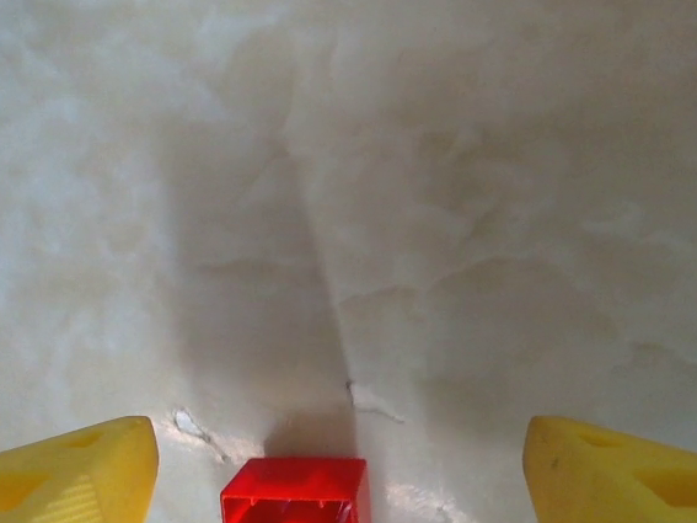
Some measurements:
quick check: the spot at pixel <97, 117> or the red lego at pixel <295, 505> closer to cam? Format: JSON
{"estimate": "red lego at pixel <295, 505>"}
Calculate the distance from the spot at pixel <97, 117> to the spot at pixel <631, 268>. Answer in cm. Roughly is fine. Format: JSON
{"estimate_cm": 15}
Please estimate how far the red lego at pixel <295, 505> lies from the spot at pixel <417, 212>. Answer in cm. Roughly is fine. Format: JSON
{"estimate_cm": 8}
